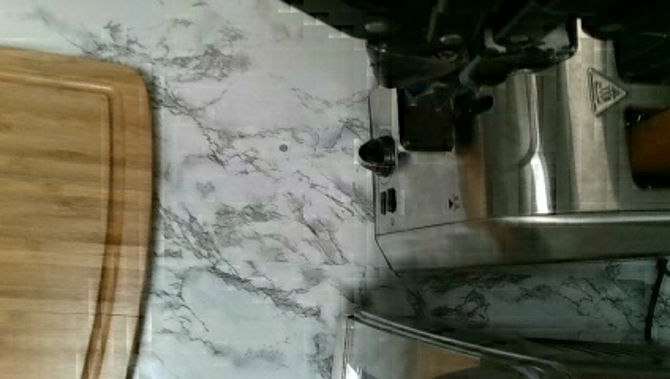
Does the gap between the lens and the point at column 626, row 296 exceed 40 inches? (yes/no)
no
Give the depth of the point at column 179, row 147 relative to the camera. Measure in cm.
It's roughly 35 centimetres from the lens.
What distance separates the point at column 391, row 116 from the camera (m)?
It's roughly 0.32 metres from the lens.
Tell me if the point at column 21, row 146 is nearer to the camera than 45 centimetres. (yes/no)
yes
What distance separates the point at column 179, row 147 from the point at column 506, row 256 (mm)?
approx 239 millimetres
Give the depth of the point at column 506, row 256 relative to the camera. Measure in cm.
I'd say 23 centimetres.
